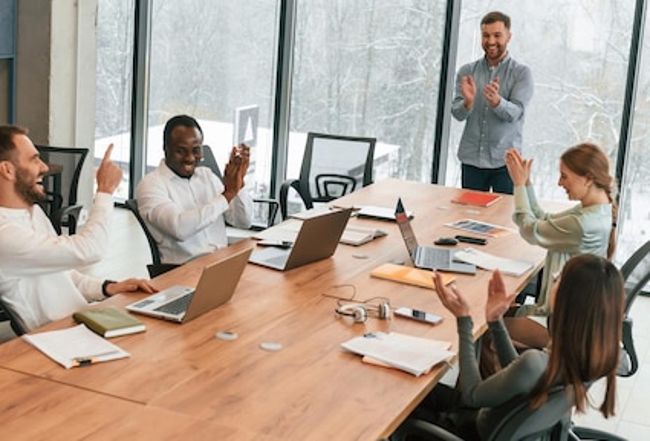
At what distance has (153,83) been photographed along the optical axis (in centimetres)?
880

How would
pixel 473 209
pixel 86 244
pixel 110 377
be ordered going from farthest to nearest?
pixel 473 209, pixel 86 244, pixel 110 377

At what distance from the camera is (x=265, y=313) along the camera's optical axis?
3925 mm

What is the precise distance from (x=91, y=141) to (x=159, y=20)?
1.11 metres

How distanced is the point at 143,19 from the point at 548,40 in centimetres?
320

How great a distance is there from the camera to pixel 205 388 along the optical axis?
10.3 feet

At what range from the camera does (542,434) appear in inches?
126

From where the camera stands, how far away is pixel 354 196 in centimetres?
631

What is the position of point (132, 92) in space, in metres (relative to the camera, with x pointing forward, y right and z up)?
(8.85, -1.56, 1.04)

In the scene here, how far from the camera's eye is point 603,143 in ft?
24.9

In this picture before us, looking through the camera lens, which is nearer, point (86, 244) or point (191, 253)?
point (86, 244)

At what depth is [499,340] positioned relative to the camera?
3431 millimetres

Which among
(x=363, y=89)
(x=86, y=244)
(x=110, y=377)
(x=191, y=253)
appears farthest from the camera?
(x=363, y=89)

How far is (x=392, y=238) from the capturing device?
209 inches

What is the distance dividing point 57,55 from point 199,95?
1197 millimetres

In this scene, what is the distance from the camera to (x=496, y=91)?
674 cm

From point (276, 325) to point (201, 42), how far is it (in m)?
5.18

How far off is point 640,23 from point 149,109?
12.7 feet

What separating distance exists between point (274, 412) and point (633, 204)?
512 centimetres

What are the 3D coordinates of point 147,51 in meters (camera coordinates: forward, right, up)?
(8.75, -1.43, 1.36)

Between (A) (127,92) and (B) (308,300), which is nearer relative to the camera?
(B) (308,300)

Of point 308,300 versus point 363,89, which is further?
point 363,89

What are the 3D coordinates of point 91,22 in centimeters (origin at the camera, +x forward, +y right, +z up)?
(837, -180, 153)
